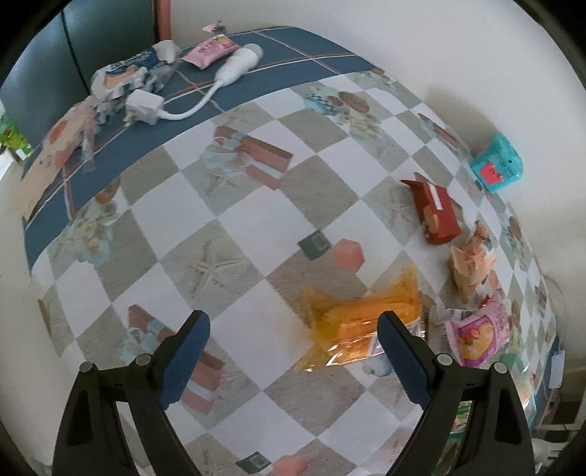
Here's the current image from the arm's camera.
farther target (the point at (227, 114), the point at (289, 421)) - the point at (227, 114)
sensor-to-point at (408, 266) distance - 8 inches
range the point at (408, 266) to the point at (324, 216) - 4 inches
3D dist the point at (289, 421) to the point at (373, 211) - 8 inches
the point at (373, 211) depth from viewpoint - 8 inches
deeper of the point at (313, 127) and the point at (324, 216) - the point at (313, 127)
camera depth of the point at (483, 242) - 7 inches
